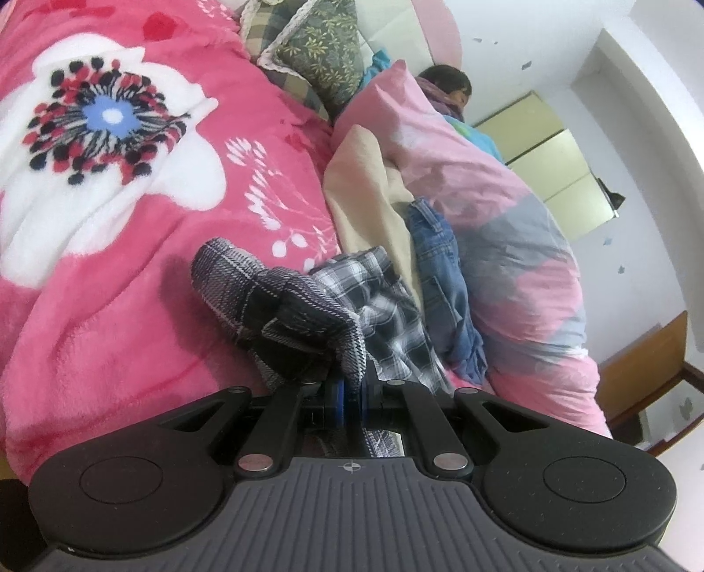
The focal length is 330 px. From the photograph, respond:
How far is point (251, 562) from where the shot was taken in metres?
0.04

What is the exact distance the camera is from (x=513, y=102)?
6.139ft

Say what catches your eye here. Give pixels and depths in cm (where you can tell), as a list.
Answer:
- cream cloth [364,193]: 40.1 cm
- black-and-white plaid shirt [290,308]
- pink flowered blanket [131,219]: 13.3 cm

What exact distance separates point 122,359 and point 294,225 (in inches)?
8.39

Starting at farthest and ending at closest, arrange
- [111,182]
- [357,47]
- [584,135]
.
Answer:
[584,135] > [357,47] > [111,182]

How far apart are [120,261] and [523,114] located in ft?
8.01

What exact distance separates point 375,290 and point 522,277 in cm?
38.5

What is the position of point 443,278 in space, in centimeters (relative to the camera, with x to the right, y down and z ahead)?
(11.6, -1.4, 42.1)

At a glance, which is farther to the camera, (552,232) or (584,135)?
(584,135)

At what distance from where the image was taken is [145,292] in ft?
0.40

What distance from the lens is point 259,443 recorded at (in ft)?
0.22

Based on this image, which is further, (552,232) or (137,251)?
(552,232)

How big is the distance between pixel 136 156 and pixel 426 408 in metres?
0.18

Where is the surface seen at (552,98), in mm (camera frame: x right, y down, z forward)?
(1651, -1580, 2036)

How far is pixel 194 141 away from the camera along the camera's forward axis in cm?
20.6

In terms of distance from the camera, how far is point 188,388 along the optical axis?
0.12 meters

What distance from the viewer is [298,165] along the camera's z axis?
15.58 inches

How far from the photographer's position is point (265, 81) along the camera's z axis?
428 mm
